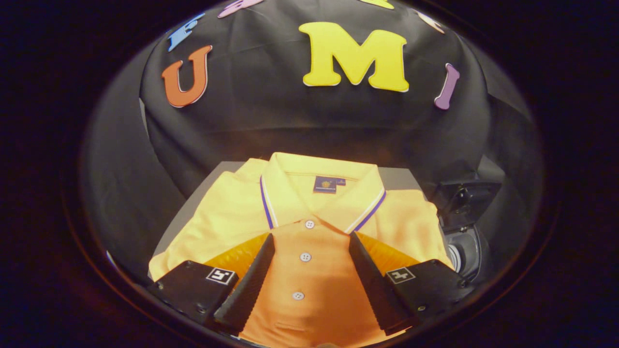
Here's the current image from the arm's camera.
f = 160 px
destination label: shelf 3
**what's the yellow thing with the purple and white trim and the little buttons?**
it's a yellow polo shirt.

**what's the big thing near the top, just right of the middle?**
a yellow letter m

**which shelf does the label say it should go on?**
shelf 3

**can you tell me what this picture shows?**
a yellow polo shirt is laid out in front of two black gripper fingers, with colourful letters on dark fabric behind it.

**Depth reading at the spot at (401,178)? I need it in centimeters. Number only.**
22.9

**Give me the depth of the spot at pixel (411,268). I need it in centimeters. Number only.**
6.4

